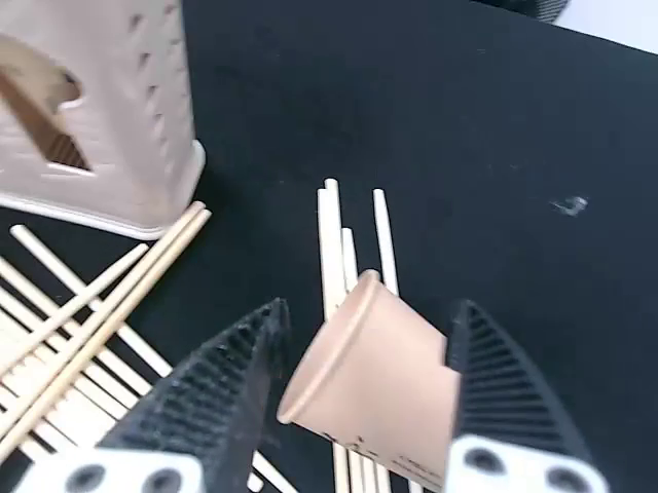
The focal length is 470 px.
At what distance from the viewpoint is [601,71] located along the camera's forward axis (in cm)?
34.5

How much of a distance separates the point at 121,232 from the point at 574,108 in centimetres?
30.5

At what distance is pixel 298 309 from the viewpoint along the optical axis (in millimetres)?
247

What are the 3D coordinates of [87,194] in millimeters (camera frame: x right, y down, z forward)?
(-116, -22, 231)

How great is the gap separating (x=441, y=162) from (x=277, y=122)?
0.347 feet

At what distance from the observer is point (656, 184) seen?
1.024 feet

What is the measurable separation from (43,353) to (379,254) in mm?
175

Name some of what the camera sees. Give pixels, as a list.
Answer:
- single paper cup (380, 370)

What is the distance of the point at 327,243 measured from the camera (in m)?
0.263

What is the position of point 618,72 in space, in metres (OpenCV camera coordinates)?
(0.219, -0.124, 0.346)

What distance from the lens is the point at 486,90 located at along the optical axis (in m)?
0.322

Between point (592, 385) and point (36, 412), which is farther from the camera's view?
point (592, 385)

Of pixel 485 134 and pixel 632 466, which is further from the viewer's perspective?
pixel 485 134

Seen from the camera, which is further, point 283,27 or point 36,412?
point 283,27

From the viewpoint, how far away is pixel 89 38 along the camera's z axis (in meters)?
0.137

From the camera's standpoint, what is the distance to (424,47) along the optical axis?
0.328 metres

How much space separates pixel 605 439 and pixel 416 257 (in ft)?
0.441

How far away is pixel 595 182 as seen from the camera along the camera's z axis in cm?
30.6
